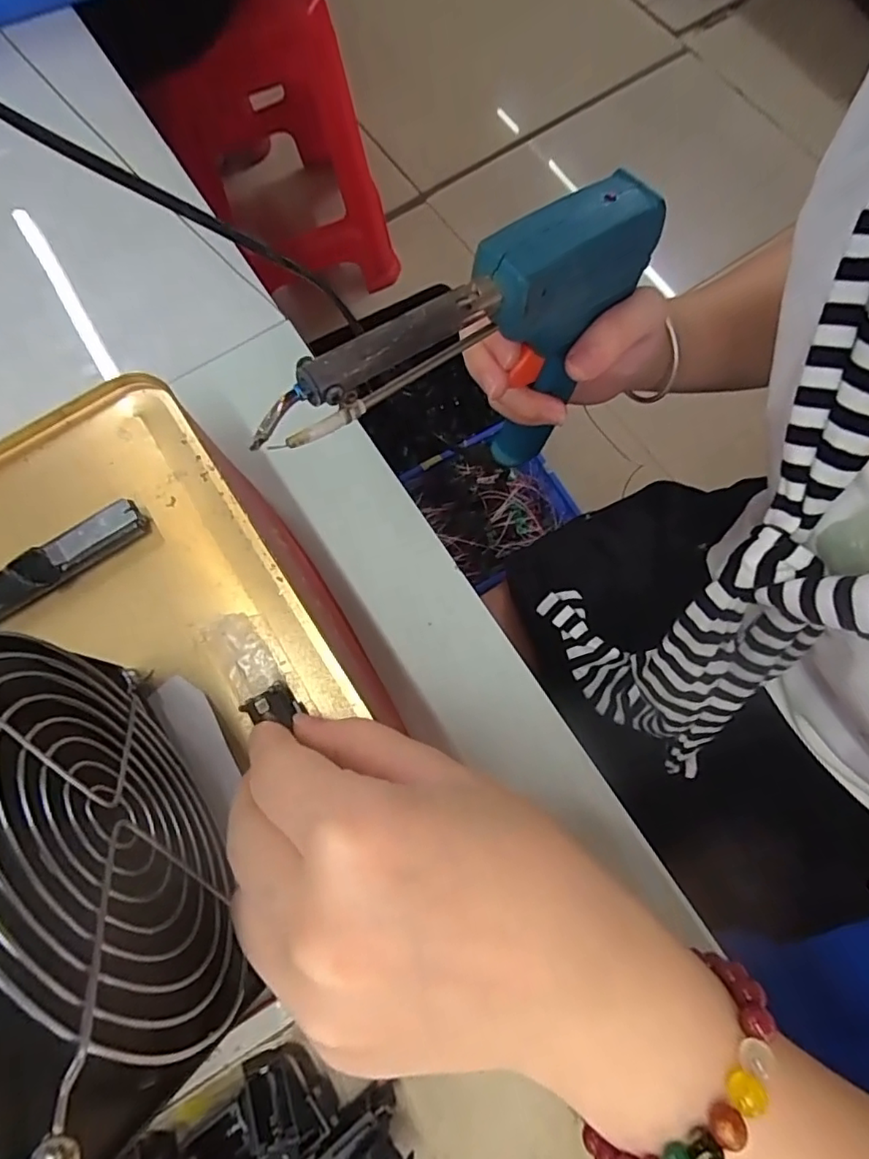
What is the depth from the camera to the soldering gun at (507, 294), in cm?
26.2
